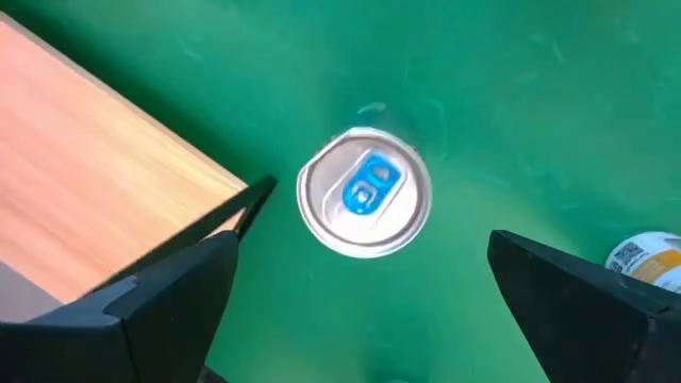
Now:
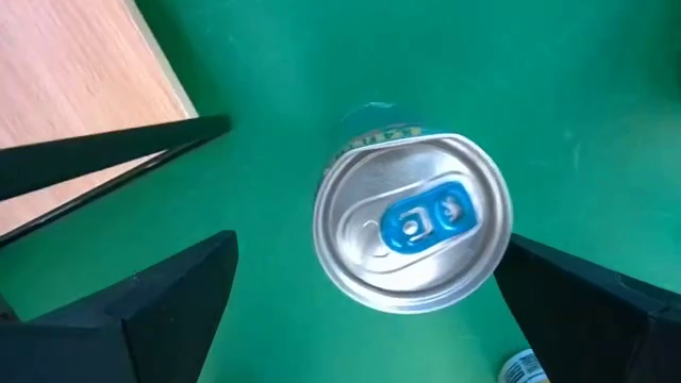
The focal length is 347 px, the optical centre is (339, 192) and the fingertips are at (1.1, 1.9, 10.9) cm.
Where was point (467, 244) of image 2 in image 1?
[414, 188]
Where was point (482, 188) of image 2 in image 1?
[394, 150]
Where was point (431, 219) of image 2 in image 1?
[372, 184]
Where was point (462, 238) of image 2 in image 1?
[398, 187]
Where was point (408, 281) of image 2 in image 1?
[390, 229]
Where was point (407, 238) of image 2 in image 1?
[365, 204]
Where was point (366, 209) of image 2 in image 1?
[332, 197]
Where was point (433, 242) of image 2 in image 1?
[381, 198]
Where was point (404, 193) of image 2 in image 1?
[348, 176]
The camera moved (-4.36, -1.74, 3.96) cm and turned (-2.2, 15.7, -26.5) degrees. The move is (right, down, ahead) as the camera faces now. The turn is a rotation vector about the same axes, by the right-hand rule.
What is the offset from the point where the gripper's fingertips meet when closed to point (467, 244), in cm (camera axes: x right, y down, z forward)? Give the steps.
Same point in image 1: (414, 188)
Lens distortion: small
Corrected for the turn = (414, 188) rotated by (2.2, -15.7, 26.5) degrees = (318, 187)
Shift in x = 318 - 467 = -149 px
Pixels from centre = 318 - 339 = -21 px
Depth = (focal length · move right - pixels from centre · move ahead) / shift = (347 · (-4.36) - (-21) · 3.96) / (-149) = (-1512.92 - (-83.16)) / (-149) = -1429.76 / (-149) = 9.6 cm
Right of the camera = (x - centre x) · depth / focal length = (467 - 339) · 9.6 / 347 = 3.5 cm
Down from the camera = (y - centre y) · depth / focal length = (244 - 192) · 9.6 / 347 = 1.4 cm
From the fingertips = (right, down, depth) - fingertips = (3.5, 1.4, 9.6) - (1.1, 1.9, 10.9) = (2.4, -0.5, -1.3) cm
Is that point where the fingertips would close? maybe
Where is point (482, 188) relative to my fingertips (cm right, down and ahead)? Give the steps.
Same point in image 1: (394, 150)
Lens distortion: small
Corrected for the turn = (394, 150) rotated by (2.2, -15.7, 26.5) degrees = (318, 145)
Shift in x = 318 - 482 = -164 px
Pixels from centre = 318 - 339 = -21 px
Depth = (focal length · move right - pixels from centre · move ahead) / shift = (347 · (-4.36) - (-21) · 3.96) / (-164) = (-1512.92 - (-83.16)) / (-164) = -1429.76 / (-164) = 8.7 cm
Right of the camera = (x - centre x) · depth / focal length = (482 - 339) · 8.7 / 347 = 3.6 cm
Down from the camera = (y - centre y) · depth / focal length = (188 - 192) · 8.7 / 347 = -0.1 cm
From the fingertips = (right, down, depth) - fingertips = (3.6, -0.1, 8.7) - (1.1, 1.9, 10.9) = (2.5, -2.0, -2.2) cm
Is that point where the fingertips would close? no
